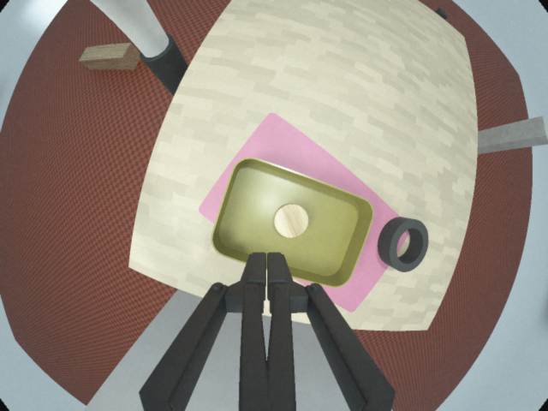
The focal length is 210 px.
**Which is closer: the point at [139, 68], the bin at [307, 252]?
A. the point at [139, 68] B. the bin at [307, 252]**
B

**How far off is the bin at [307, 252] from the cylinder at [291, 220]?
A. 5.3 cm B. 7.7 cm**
B

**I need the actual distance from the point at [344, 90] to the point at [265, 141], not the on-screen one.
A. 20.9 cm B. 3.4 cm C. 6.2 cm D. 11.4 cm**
A

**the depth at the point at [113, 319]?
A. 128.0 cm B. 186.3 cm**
A

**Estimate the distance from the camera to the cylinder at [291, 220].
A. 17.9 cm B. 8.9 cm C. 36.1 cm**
C

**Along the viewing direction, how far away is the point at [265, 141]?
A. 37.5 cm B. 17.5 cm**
A

